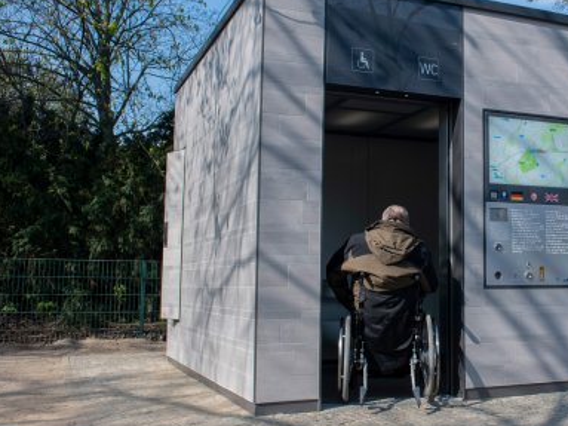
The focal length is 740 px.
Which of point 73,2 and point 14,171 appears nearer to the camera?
point 73,2

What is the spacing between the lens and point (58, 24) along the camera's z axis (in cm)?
1733

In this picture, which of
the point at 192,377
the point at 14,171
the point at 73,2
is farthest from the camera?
the point at 14,171

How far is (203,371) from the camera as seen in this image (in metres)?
8.52

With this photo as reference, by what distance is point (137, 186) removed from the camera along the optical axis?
49.5 ft

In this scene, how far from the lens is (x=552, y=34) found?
7619mm

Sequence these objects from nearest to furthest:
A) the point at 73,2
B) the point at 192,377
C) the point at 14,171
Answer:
1. the point at 192,377
2. the point at 73,2
3. the point at 14,171

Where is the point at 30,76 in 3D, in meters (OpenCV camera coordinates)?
(-5.68, -3.07, 17.26)

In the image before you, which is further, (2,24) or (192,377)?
(2,24)

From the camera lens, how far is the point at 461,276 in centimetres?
693

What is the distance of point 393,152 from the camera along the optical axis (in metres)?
11.0

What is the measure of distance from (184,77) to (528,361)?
6.22 metres

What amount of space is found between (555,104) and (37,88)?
504 inches

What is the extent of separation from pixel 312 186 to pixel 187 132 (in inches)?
164

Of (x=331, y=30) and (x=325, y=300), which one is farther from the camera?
(x=325, y=300)

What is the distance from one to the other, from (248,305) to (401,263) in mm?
1437

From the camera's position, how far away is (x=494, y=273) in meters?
7.03

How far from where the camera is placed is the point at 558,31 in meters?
7.65

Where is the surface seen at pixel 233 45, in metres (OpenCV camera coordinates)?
(-0.52, -1.73, 7.75)

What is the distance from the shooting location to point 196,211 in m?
9.46

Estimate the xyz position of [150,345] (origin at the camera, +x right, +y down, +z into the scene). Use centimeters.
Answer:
(-236, 235, 1343)

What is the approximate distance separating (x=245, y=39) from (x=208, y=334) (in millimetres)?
3276

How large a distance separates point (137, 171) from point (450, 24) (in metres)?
9.36
